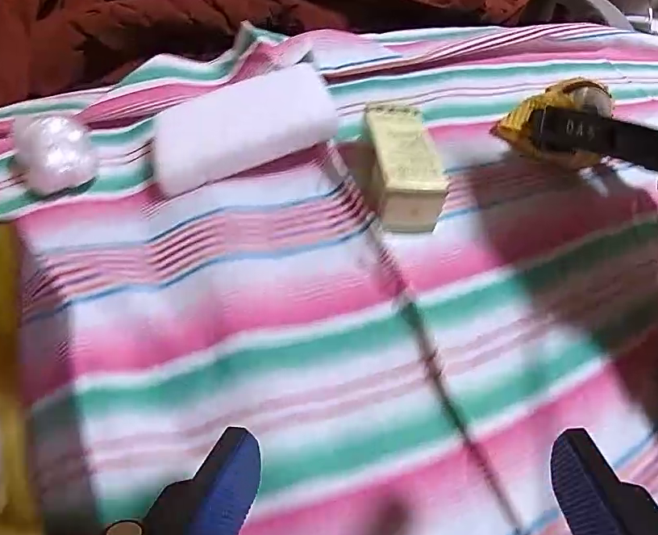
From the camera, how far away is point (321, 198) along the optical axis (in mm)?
252

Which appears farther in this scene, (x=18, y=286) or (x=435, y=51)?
(x=435, y=51)

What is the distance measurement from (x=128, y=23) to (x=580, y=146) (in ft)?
1.275

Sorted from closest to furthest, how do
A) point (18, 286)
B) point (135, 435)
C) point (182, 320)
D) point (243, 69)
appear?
1. point (18, 286)
2. point (135, 435)
3. point (182, 320)
4. point (243, 69)

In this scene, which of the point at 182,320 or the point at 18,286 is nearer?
the point at 18,286

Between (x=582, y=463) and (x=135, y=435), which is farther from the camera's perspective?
(x=135, y=435)

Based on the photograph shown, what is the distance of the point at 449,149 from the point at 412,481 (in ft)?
0.661

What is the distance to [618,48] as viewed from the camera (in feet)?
1.376

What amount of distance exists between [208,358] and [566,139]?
0.190 metres

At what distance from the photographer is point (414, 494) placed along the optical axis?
161 mm

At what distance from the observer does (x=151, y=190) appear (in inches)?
10.18

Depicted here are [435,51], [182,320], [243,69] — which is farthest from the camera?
[435,51]

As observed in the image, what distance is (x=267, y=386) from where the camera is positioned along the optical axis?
0.609 ft

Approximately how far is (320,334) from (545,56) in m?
0.354

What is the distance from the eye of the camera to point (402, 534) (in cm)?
15.2

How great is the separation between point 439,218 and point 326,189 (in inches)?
2.37

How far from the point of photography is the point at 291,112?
251 mm

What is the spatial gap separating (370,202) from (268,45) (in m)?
0.139

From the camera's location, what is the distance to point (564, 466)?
9.7 centimetres

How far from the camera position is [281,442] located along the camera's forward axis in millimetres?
172

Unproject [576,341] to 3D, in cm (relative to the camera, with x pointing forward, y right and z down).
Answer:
(20.7, 11.4, 3.4)

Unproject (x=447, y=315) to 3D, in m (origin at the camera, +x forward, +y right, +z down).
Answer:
(0.213, 0.052, 0.021)

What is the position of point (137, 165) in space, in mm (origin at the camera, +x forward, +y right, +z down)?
(272, -113, -60)
